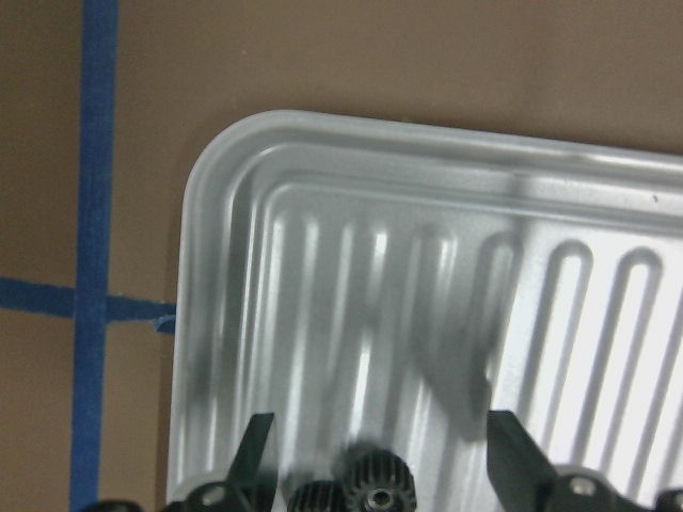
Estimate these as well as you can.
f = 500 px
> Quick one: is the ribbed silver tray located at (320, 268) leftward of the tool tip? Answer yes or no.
Yes.
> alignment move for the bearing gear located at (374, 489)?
Approximately 0.003 m to the left and 0.011 m down.
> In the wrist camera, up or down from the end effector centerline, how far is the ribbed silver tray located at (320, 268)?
Looks like 0.055 m up.
